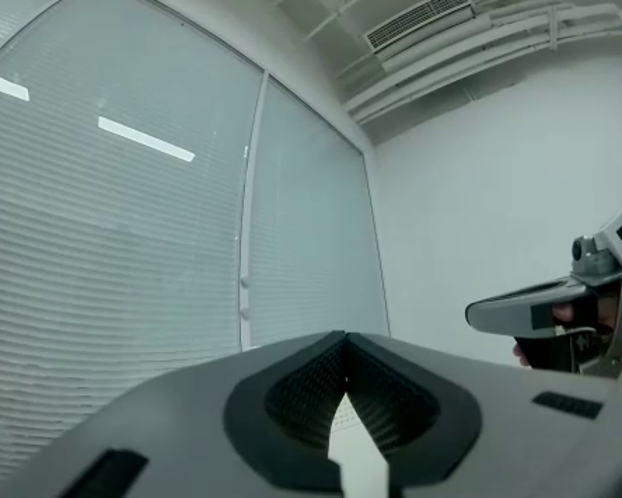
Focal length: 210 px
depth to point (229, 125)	80.1 cm.
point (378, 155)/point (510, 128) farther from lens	Point (378, 155).
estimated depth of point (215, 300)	64.9 cm.
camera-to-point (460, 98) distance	141.8 cm.
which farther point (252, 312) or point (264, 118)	Point (264, 118).
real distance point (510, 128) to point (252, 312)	216.4 cm.
